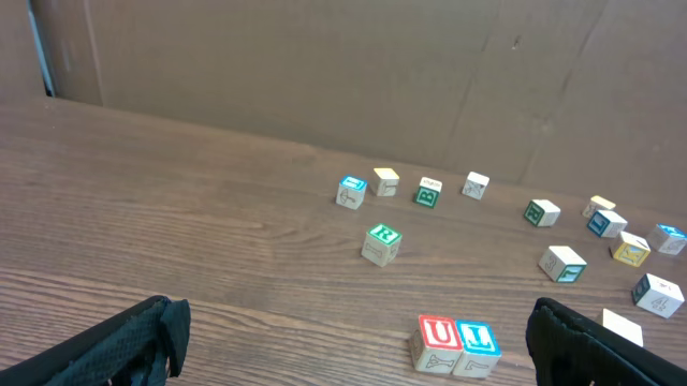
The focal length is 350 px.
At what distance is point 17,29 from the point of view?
0.559 meters

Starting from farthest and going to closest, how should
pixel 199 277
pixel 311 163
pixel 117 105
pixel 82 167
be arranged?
pixel 117 105 > pixel 311 163 > pixel 82 167 > pixel 199 277

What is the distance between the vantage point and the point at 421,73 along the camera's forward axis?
21.67 inches

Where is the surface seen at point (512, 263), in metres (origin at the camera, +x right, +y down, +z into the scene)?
(0.203, 0.083, 0.419)

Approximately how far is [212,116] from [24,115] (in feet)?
0.892

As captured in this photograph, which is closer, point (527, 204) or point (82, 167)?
point (82, 167)

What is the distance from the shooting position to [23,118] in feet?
1.705

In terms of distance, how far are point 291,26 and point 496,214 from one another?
42.4 centimetres

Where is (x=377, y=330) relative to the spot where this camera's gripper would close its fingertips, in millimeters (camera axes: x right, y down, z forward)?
(29, 84, 206)

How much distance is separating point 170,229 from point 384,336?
0.242 m

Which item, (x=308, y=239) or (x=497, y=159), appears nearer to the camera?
(x=308, y=239)

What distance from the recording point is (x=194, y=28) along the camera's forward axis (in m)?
0.557

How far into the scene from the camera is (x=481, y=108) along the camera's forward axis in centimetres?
56.8

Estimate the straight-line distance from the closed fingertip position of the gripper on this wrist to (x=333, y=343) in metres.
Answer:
0.207

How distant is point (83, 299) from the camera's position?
10.82 inches

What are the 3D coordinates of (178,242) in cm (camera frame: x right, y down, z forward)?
(-16.7, 4.9, 35.1)

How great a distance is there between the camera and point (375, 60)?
0.548 meters

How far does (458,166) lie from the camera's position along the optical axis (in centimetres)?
62.4

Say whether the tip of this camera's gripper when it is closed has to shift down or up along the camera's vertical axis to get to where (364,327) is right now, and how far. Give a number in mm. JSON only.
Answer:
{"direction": "down", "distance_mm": 81}

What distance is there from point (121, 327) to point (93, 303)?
0.846ft

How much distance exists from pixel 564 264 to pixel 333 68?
0.424m

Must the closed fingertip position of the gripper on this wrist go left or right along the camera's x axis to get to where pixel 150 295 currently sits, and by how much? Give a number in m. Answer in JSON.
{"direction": "left", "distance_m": 0.161}

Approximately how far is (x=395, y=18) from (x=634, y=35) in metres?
0.344

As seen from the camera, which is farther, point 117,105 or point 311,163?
point 117,105

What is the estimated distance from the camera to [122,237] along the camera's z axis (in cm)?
34.2

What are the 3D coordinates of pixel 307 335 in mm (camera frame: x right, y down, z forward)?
(-30, 115, 285)

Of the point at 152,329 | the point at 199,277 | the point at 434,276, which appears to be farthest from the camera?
the point at 434,276
